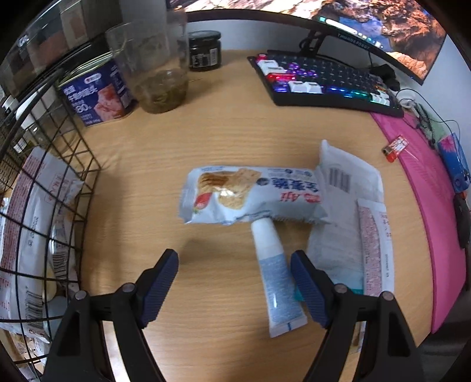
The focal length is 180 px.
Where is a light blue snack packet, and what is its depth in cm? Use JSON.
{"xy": [250, 194], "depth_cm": 11.6}
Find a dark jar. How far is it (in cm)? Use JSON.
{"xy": [205, 50], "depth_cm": 20.1}
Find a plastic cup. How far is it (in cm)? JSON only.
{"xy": [156, 68], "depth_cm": 13.2}
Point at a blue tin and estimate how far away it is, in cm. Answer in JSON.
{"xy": [97, 97], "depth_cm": 14.5}
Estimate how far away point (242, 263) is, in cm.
12.5
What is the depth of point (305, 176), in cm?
13.2
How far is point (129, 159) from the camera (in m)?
0.16
